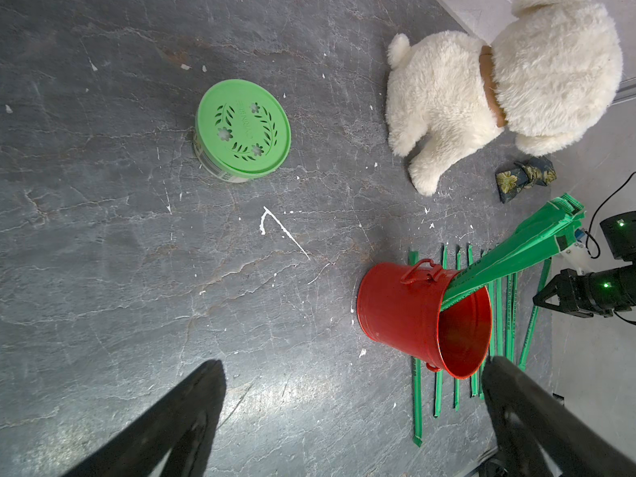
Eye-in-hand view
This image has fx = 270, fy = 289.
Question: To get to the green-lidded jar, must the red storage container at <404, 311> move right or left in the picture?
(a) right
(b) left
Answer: (b)

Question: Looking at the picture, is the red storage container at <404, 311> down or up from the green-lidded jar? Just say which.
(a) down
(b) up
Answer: (a)

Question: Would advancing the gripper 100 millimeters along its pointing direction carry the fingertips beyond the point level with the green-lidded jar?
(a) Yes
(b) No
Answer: (b)

